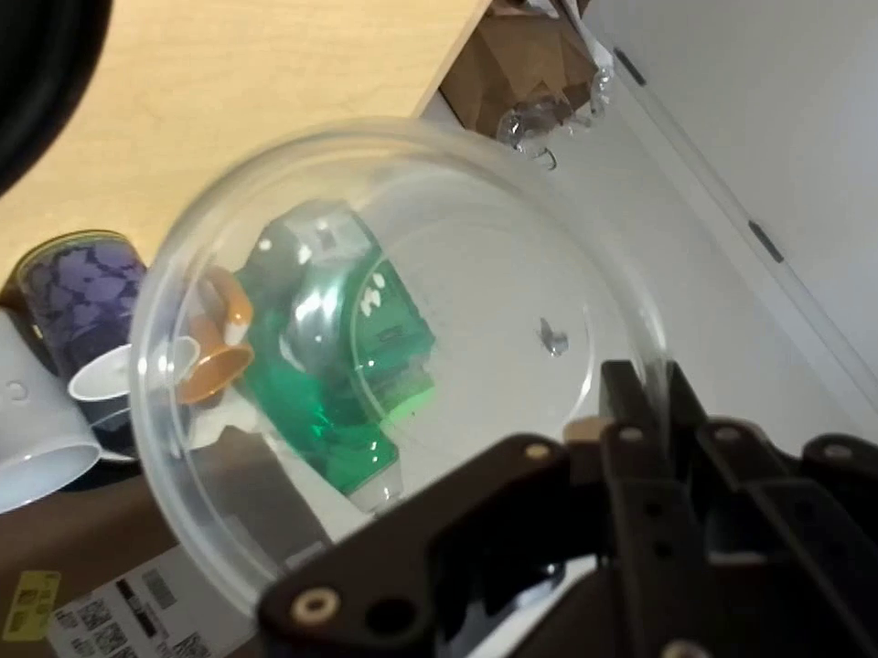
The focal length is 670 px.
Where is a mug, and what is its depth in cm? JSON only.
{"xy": [17, 449], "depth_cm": 42.0}
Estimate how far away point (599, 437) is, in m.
0.132
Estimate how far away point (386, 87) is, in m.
0.534
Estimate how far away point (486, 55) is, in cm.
152.0
